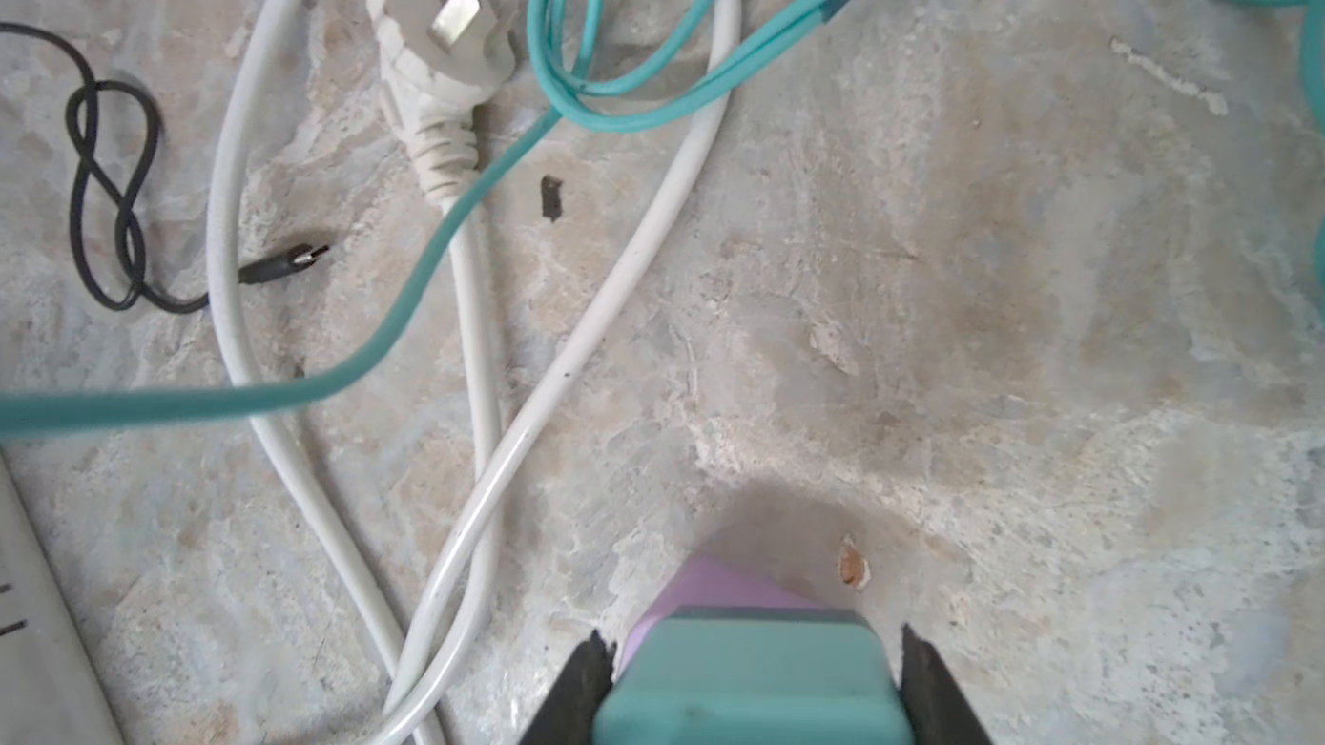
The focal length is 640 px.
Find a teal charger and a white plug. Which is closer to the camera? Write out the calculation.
Teal charger: at (751, 741), depth ≈ 7.4 cm
White plug: at (445, 50), depth ≈ 15.7 cm
Compare the depths: 7.4 < 15.7
Closer: teal charger
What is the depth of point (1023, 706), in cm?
15.3
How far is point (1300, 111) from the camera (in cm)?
13.5
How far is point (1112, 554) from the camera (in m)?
0.147
